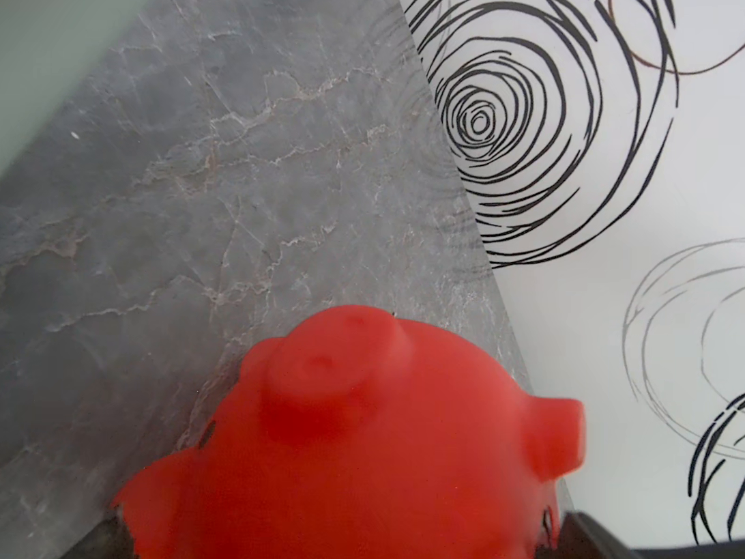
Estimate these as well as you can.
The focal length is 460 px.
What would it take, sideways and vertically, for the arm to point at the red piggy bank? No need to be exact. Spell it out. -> Zero centimetres to the right, then one centimetre up
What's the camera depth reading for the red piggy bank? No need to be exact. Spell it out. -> Nine centimetres
